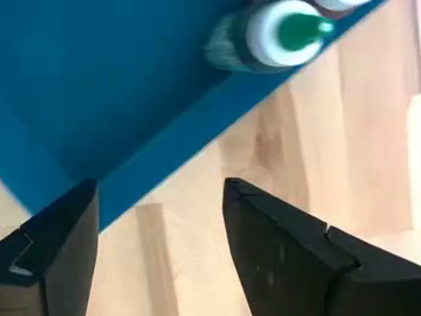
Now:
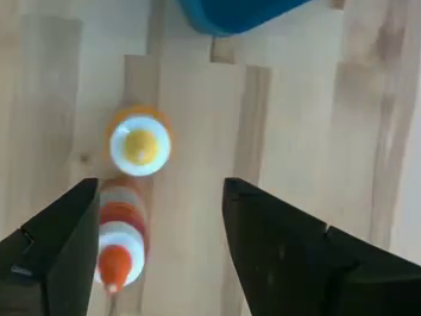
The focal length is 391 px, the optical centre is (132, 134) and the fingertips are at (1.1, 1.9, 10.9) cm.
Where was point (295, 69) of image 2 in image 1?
[183, 197]
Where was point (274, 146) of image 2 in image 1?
[182, 268]
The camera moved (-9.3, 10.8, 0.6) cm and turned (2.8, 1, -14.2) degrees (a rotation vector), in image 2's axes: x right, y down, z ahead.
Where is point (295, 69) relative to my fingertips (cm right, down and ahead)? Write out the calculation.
In image 1: (183, 197)
Lens distortion: small
With the camera's turn undone = (183, 197) rotated by (-2.8, -1, 14.2) degrees = (157, 226)
Shift in y = 226 - 69 = 157 px
Pixels from centre = 226 - 134 = 92 px
Depth = (focal length · move down - pixels from centre · move ahead) / shift = (391 · 10.8 - 92 · 0.6) / 157 = (4222.8 - 55.2) / 157 = 4167.6 / 157 = 26.5 cm
Right of the camera ≈ 11.2 cm
Down from the camera ≈ -4.4 cm
From the fingertips = (right, down, depth) - fingertips = (11.2, -4.4, 26.5) - (1.1, 1.9, 10.9) = (10.1, -6.3, 15.6) cm
Between the fingers? no
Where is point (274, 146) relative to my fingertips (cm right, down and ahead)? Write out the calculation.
In image 1: (182, 268)
Lens distortion: small
With the camera's turn undone = (182, 268) rotated by (-2.8, -1, 14.2) degrees = (139, 297)
Shift in y = 297 - 146 = 151 px
Pixels from centre = 297 - 134 = 163 px
Depth = (focal length · move down - pixels from centre · move ahead) / shift = (391 · 10.8 - 163 · 0.6) / 151 = (4222.8 - 97.8) / 151 = 4125 / 151 = 27.3 cm
Right of the camera = (x - centre x) · depth / focal length = (274 - 132) · 27.3 / 391 = 9.9 cm
Down from the camera = (y - centre y) · depth / focal length = (146 - 134) · 27.3 / 391 = 0.8 cm
From the fingertips = (right, down, depth) - fingertips = (9.9, 0.8, 27.3) - (1.1, 1.9, 10.9) = (8.8, -1.1, 16.4) cm
Between the fingers? no
